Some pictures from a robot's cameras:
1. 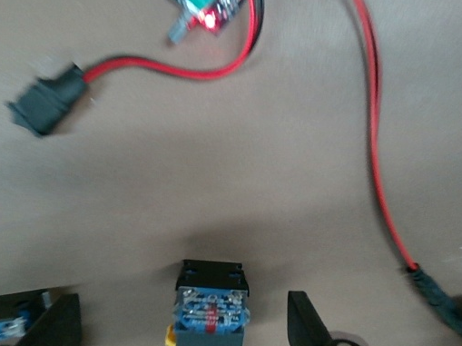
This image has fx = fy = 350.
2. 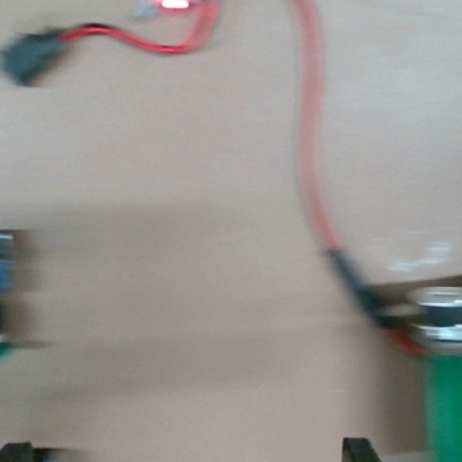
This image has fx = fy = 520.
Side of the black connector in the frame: left.
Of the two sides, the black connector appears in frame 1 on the left.
